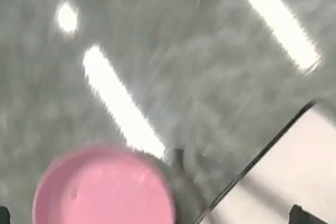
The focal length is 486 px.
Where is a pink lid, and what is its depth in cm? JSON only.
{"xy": [102, 216], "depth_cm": 40.1}
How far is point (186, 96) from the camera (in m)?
0.388
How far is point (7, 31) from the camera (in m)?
0.437
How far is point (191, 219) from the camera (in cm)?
38.8
